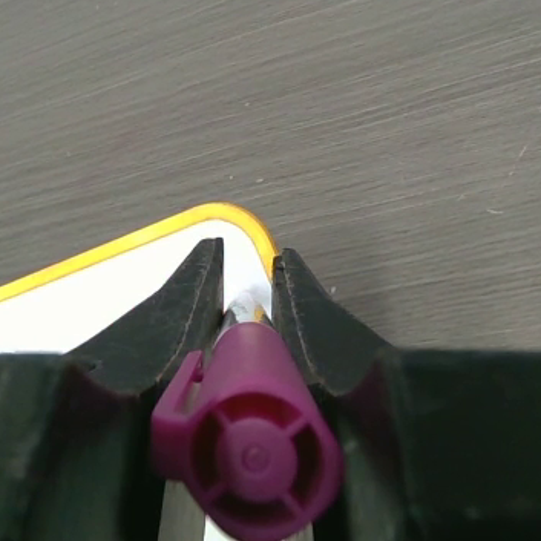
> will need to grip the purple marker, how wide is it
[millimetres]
15 millimeters
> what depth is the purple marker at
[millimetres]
57 millimeters
